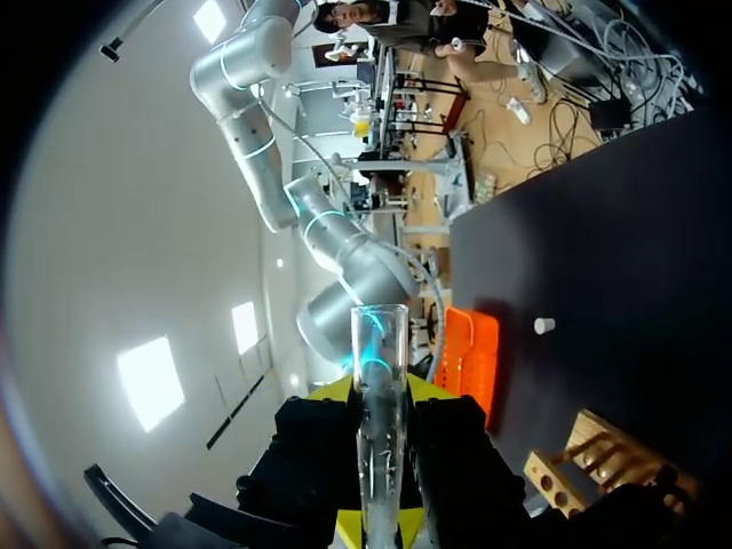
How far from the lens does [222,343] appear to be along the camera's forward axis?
7.509 ft

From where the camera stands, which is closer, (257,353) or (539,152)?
(539,152)

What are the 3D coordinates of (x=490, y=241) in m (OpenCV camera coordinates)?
(0.226, -0.090, 0.451)

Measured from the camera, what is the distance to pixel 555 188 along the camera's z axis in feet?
0.797

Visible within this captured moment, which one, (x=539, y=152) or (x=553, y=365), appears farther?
(x=539, y=152)

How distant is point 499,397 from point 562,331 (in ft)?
0.741

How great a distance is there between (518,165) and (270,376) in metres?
4.185

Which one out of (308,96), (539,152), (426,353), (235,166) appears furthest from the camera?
(308,96)

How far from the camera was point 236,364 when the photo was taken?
250.9cm

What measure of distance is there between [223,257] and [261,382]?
6.249 feet

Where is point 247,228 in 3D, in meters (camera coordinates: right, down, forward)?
(-1.911, -0.855, 3.122)

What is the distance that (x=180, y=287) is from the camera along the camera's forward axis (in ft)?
5.386

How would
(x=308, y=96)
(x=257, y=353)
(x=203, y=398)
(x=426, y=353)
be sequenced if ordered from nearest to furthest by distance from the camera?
1. (x=203, y=398)
2. (x=257, y=353)
3. (x=426, y=353)
4. (x=308, y=96)

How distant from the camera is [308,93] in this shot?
4.606 meters

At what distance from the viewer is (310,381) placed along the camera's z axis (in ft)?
17.662

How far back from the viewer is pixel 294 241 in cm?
516.0

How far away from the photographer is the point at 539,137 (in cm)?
96.4

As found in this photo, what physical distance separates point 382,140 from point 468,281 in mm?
2302

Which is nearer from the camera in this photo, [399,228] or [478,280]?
[478,280]

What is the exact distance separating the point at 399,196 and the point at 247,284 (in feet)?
10.180

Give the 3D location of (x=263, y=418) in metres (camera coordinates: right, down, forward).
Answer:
(-1.697, 1.949, 2.933)

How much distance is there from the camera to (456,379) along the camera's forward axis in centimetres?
54.8

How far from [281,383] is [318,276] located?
2.431 m
